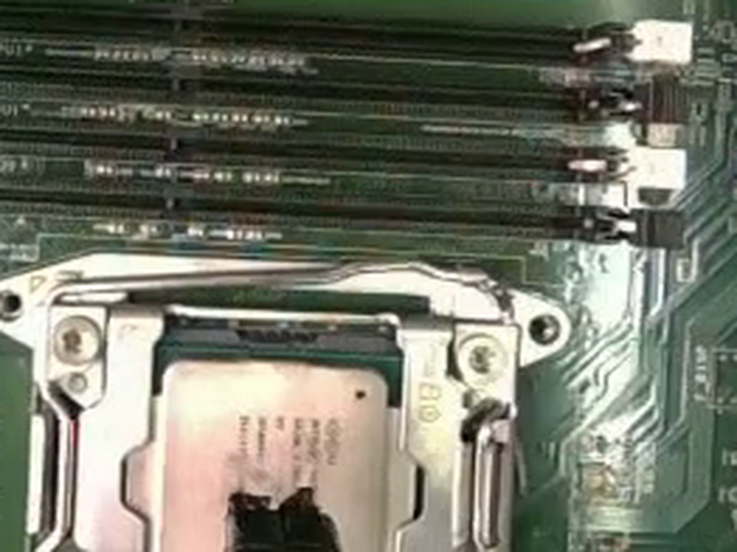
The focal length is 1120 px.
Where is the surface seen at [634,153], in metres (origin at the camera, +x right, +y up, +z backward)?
(0.044, 0.021, -0.191)

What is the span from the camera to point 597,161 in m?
0.198

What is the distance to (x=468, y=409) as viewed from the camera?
201mm

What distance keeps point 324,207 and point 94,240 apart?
41 millimetres

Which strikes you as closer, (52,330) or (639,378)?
(52,330)

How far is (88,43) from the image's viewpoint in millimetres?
189

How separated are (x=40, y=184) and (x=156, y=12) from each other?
1.44 inches

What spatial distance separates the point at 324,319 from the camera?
0.196 m

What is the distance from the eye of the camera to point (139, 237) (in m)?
0.195

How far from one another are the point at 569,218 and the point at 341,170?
0.041 m

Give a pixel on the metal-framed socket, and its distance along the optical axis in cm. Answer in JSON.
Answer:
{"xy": [63, 446], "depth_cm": 19.1}

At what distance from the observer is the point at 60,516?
192 mm

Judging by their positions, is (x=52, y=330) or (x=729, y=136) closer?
(x=52, y=330)

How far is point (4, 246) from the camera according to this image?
19.2cm

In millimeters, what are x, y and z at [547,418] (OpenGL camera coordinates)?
(31, -25, -209)

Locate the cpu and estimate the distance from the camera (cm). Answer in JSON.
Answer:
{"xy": [274, 423], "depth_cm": 19.3}

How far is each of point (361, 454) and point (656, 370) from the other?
5.7 cm

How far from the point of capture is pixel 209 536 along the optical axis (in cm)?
19.4
